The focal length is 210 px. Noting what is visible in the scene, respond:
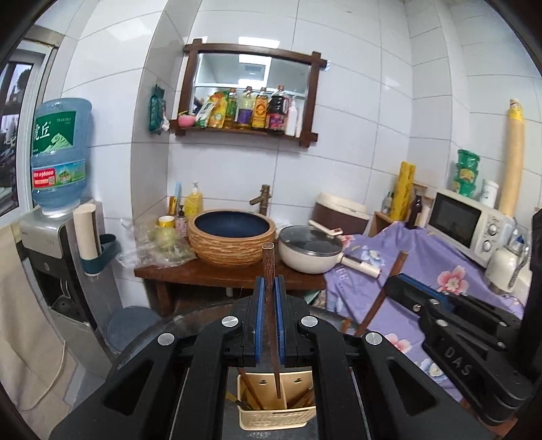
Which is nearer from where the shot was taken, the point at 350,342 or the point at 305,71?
the point at 350,342

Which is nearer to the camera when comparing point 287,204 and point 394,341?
point 394,341

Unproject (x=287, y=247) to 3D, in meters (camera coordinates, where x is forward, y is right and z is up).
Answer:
(0.816, 0.064, -0.077)

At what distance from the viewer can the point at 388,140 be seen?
1.086m

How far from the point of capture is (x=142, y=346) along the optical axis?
39.4cm

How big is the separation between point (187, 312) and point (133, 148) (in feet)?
1.977

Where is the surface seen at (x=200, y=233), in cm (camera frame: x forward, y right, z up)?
(75.3, -26.4, -2.1)

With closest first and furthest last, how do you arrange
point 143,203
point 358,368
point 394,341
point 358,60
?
point 358,368 → point 394,341 → point 143,203 → point 358,60

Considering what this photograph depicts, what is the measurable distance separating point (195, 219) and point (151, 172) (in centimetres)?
30.7

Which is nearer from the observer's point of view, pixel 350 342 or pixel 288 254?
pixel 350 342

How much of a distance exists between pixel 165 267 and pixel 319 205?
2.539 feet

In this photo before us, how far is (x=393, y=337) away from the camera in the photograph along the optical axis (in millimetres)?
630

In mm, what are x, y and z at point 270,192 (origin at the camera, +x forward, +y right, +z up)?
(1128, 0, 193)

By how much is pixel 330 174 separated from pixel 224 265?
2.528 feet

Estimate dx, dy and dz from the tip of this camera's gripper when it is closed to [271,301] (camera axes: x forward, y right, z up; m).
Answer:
(-0.012, 0.001, -0.009)

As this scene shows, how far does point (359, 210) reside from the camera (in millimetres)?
1019

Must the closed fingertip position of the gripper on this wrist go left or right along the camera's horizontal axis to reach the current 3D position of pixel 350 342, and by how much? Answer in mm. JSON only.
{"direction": "right", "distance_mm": 33}

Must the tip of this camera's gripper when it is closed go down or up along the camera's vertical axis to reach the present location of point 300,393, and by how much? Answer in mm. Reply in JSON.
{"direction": "down", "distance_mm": 274}

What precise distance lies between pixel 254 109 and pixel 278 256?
28.00 inches

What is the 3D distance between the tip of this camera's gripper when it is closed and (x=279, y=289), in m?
0.027

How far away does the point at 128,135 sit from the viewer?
22.36 inches

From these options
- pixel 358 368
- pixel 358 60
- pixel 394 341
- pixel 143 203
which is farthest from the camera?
pixel 358 60

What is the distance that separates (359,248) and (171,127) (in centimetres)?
108.5

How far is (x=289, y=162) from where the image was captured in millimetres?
1081

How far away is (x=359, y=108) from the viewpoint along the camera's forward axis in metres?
1.001

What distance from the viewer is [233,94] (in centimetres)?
85.2

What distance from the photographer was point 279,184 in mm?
1119
